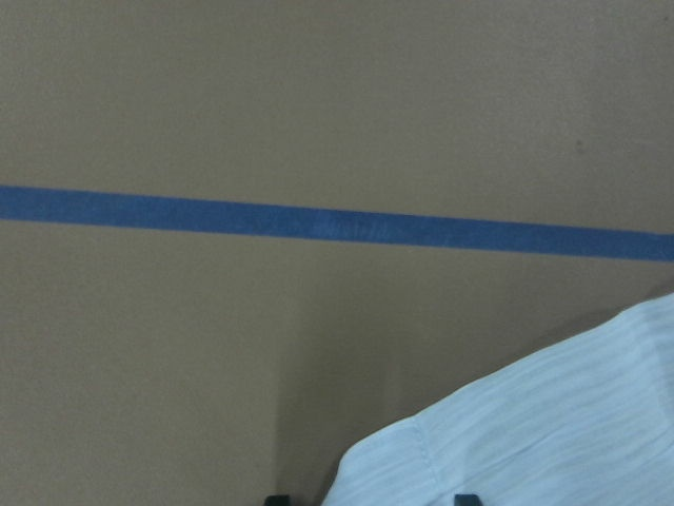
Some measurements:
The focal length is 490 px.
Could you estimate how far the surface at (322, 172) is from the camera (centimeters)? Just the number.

16

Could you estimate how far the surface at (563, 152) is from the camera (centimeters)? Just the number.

17

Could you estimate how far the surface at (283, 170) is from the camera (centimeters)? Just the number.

16

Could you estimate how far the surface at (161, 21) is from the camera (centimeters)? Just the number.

15

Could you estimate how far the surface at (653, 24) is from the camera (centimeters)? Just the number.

17

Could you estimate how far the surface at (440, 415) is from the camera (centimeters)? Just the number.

16

